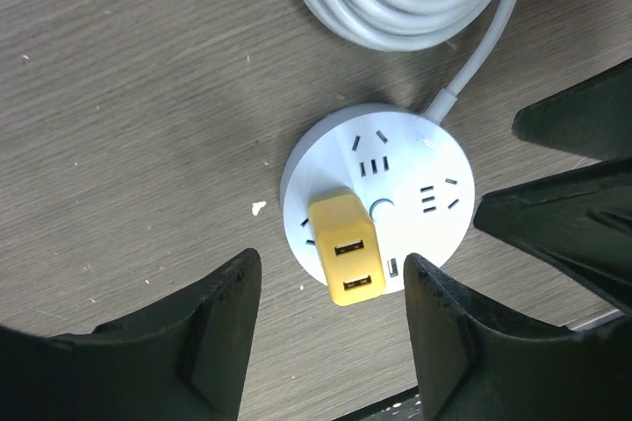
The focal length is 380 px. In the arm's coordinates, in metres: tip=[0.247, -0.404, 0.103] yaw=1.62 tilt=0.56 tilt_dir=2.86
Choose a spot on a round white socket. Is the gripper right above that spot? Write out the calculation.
Round white socket: at (377, 151)
Where the gripper would land: (325, 247)
Offset right in the picture ≈ 0.034 m
Offset up in the picture ≈ 0.031 m
Picture right, in the arm's axes = (cos(yaw), sin(yaw)) = (cos(1.62), sin(1.62)) = (-0.049, 0.999)
Picture up, in the arm's axes = (-sin(yaw), cos(yaw)) = (-0.999, -0.049)
Move = offset right × picture right + offset up × picture up = 0.034 × (-0.049, 0.999) + 0.031 × (-0.999, -0.049) = (-0.033, 0.032) m
Goal = tip + move = (0.247, -0.404) + (-0.033, 0.032) = (0.214, -0.372) m
Distance to move = √((-0.033)² + 0.032²) = 0.046 m
Lined up (within 0.02 m)? 0.046 ≥ 0.02, so no
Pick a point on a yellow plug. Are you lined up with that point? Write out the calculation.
Yellow plug: at (346, 239)
Where the gripper would land: (325, 247)
Offset right in the picture ≈ 0.008 m
Offset up in the picture ≈ 0.004 m
Picture right, in the arm's axes = (cos(yaw), sin(yaw)) = (cos(1.62), sin(1.62)) = (-0.049, 0.999)
Picture up, in the arm's axes = (-sin(yaw), cos(yaw)) = (-0.999, -0.049)
Move = offset right × picture right + offset up × picture up = 0.008 × (-0.049, 0.999) + 0.004 × (-0.999, -0.049) = (-0.004, 0.008) m
Goal = tip + move = (0.247, -0.404) + (-0.004, 0.008) = (0.243, -0.396) m
Distance to move = √((-0.004)² + 0.008²) = 0.009 m
Lined up (within 0.02 m)? 0.009 < 0.02, so yes
